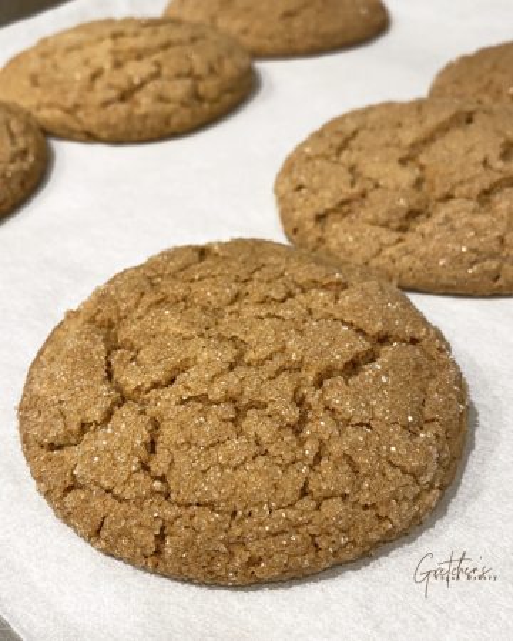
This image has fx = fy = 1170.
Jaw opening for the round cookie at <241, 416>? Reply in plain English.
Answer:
That'd be about 8.8 cm.
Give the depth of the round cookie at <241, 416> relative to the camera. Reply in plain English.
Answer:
I'd say 23.1 cm.
